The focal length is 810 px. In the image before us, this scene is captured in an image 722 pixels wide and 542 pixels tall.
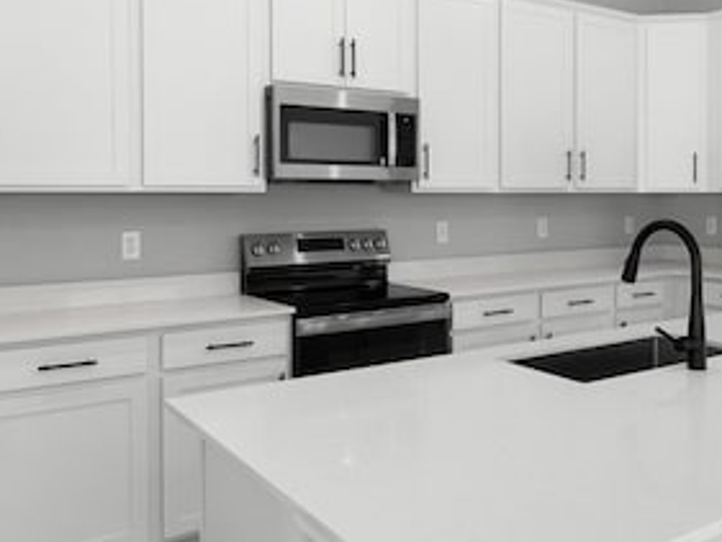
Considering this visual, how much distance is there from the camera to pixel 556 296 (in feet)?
13.5

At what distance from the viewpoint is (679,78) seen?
449 cm

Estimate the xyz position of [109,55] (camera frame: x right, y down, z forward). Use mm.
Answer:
(-921, -818, 3169)

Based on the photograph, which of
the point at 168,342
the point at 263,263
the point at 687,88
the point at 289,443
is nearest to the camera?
the point at 289,443

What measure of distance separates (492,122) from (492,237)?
0.76 m

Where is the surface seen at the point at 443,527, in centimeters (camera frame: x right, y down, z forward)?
(11, 34, 109)

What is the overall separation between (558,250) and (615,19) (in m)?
1.42

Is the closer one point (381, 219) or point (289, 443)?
point (289, 443)

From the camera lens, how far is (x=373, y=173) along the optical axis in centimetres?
369

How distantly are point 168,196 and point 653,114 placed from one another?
277 cm

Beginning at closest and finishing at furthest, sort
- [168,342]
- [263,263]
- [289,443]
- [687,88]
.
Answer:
[289,443]
[168,342]
[263,263]
[687,88]

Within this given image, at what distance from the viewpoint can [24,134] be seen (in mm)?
3058

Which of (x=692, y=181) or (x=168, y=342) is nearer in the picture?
(x=168, y=342)

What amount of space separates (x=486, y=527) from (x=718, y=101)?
405 cm

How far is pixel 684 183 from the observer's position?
453cm

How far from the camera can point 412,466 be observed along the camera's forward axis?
53.0 inches

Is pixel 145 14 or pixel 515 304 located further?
pixel 515 304

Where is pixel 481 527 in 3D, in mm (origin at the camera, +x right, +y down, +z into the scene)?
(164, 337, 1085)

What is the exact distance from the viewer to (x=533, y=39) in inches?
165

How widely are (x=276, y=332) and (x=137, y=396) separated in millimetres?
542

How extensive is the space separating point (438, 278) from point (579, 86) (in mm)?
1347

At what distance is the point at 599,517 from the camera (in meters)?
1.10

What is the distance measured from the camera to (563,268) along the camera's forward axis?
478 cm
